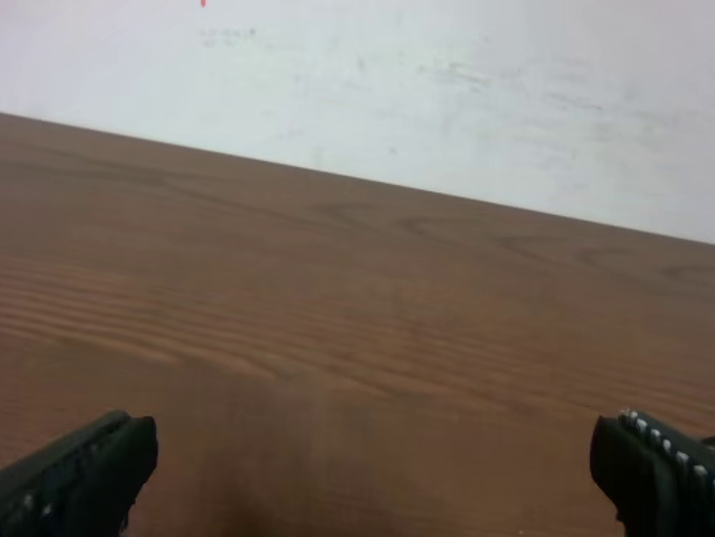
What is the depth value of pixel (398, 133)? Approximately 581 millimeters
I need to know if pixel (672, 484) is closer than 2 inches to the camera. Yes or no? No
